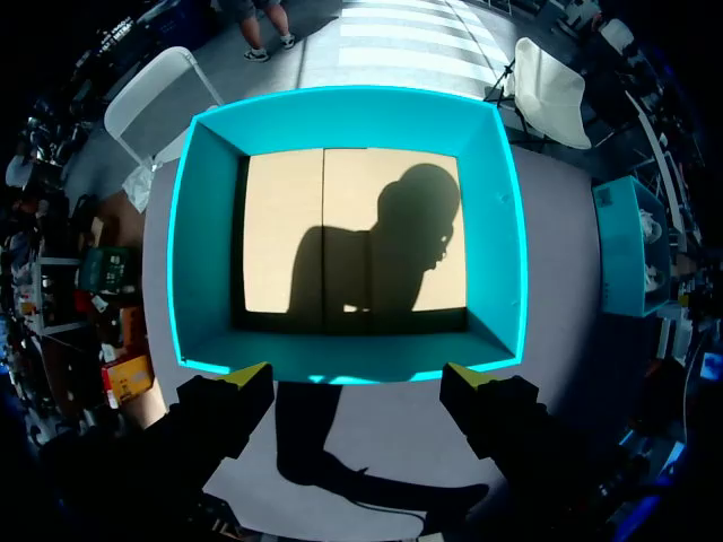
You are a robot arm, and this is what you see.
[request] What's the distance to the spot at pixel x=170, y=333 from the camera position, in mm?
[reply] 334 mm
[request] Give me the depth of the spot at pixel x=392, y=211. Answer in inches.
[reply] 13.1 in
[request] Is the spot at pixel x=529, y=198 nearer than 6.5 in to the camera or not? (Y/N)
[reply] N
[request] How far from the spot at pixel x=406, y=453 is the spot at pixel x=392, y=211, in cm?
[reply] 41.4 cm
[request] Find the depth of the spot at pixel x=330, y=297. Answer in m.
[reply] 0.332 m
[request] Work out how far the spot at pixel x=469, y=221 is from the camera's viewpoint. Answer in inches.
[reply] 12.4 in
